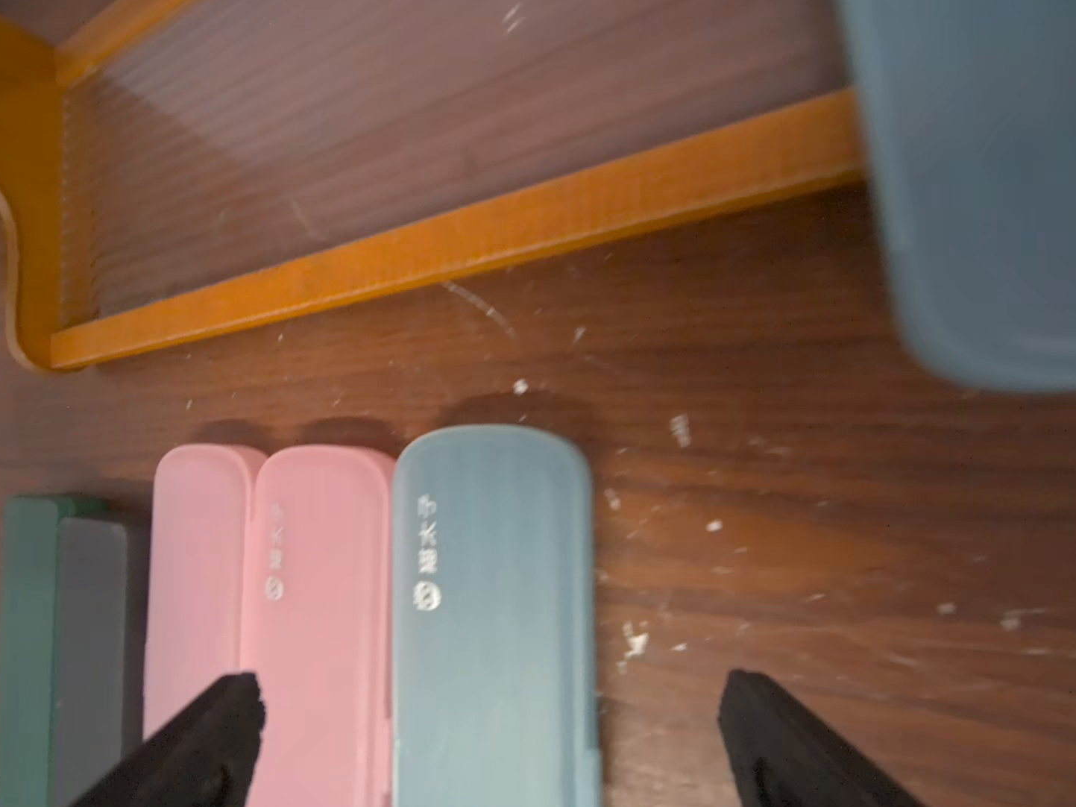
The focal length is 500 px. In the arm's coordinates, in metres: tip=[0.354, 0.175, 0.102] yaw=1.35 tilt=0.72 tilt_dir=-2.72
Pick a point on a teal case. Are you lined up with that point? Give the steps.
Teal case: pixel (491, 685)
Going straight down, the gripper lands at: (571, 617)
Offset right in the image ≈ -0.028 m
Offset up in the image ≈ -0.024 m
Image right, in the arm's axes = (cos(yaw), sin(yaw)) = (cos(1.35), sin(1.35)) = (0.219, 0.976)
Image up, in the arm's axes = (-sin(yaw), cos(yaw)) = (-0.976, 0.219)
Move = offset right × image right + offset up × image up = -0.028 × (0.219, 0.976) + (-0.024) × (-0.976, 0.219) = (0.017, -0.033) m
New position = tip + move = (0.354, 0.175) + (0.017, -0.033) = (0.371, 0.142) m
Length of the move = √(0.017² + (-0.033)²) = 0.037 m
Lined up (within 0.02 m)? 0.037 ≥ 0.02, so no
